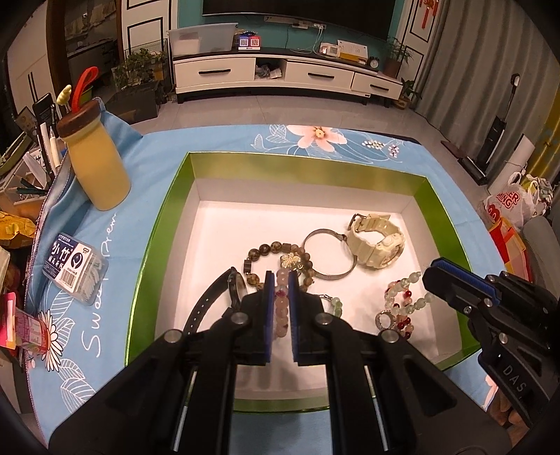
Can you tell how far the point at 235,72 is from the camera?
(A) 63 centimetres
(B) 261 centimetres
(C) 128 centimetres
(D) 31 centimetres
(C)
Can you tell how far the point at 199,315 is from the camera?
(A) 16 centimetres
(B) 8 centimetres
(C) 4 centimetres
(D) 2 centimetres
(A)
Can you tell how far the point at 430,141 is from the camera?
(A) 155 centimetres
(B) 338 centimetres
(A)
